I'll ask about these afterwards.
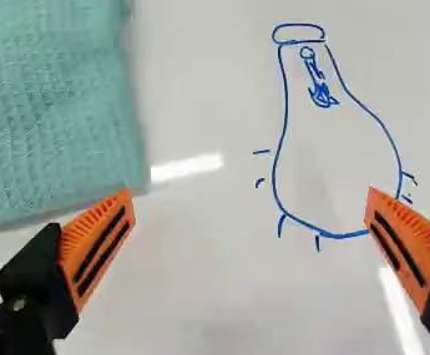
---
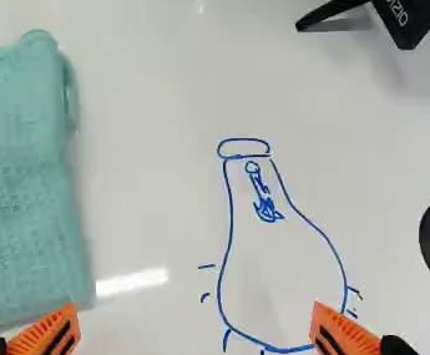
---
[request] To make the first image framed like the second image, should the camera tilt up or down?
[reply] Up.
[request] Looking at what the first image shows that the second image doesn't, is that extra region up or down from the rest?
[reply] Down.
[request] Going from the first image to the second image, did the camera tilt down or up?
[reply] Up.
